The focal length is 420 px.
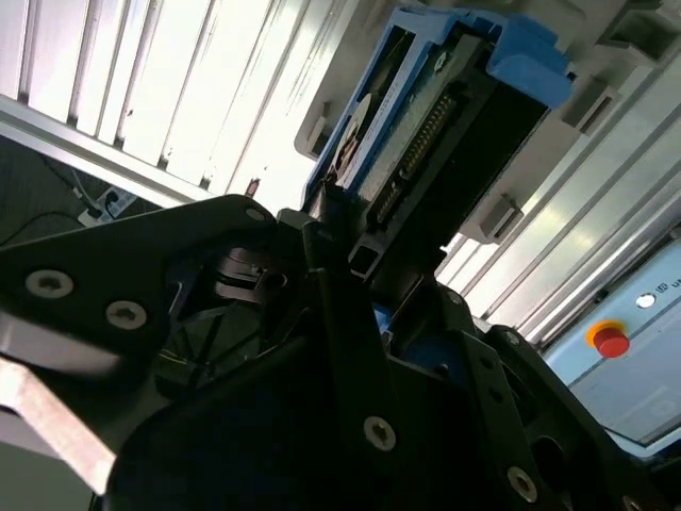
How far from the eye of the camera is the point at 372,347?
8.2 cm

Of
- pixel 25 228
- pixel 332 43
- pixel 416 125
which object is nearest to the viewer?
pixel 416 125

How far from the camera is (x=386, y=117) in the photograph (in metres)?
0.139

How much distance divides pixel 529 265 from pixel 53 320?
432 millimetres

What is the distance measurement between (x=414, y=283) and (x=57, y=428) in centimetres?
9.1

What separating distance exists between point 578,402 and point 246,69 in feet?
1.066

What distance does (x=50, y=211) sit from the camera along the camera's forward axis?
1334 mm

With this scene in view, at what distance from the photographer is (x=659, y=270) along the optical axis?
1.256 ft

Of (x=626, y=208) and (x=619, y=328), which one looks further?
(x=619, y=328)

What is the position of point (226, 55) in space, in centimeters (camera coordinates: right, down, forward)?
(-8.8, -15.6, 33.0)

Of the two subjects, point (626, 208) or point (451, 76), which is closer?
point (451, 76)

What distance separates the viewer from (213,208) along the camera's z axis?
0.338 ft

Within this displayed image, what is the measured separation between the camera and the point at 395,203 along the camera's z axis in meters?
0.113

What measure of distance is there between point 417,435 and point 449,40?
0.101 metres

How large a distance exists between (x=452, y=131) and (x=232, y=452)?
0.275ft

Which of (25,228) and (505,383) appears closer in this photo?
(505,383)

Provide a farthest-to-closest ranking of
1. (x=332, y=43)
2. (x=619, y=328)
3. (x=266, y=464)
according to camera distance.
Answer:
(x=619, y=328) > (x=332, y=43) > (x=266, y=464)

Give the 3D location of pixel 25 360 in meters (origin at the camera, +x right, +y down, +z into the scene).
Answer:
(-0.047, 0.016, 0.063)

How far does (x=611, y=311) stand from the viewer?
0.409 metres

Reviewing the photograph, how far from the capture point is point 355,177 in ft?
0.490

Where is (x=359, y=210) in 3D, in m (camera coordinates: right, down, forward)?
(0.006, -0.013, 0.132)

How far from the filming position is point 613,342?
1.322ft

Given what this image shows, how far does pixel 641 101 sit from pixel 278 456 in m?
0.406
